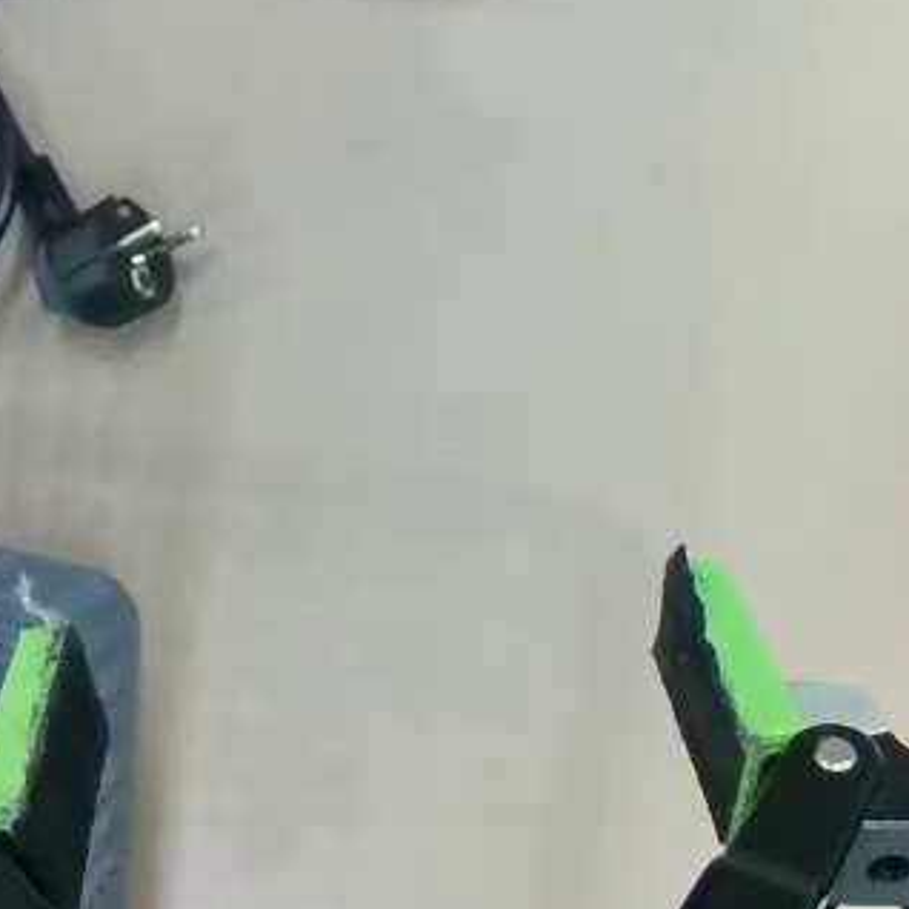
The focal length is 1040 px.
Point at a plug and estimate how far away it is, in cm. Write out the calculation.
Position in the image: (101, 258)
Edges: (82, 321), (130, 201)
Apparent size = sqrt((130 - 82)^2 + (321 - 201)^2) = 129 px
Actual size: about 3.9 cm
Depth = focal length * actual size / apparent size = 1040 * 3.9 / 129 = 31.4 cm
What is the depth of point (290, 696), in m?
0.33
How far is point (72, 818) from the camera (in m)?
0.11
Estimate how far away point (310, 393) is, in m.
0.33
